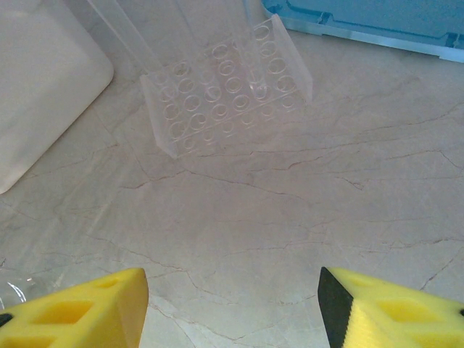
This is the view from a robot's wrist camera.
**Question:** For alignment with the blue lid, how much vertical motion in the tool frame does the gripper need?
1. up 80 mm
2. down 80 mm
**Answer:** 1

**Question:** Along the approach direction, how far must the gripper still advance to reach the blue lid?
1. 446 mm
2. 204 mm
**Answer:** 2

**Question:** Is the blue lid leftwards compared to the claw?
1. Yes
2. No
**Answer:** 2

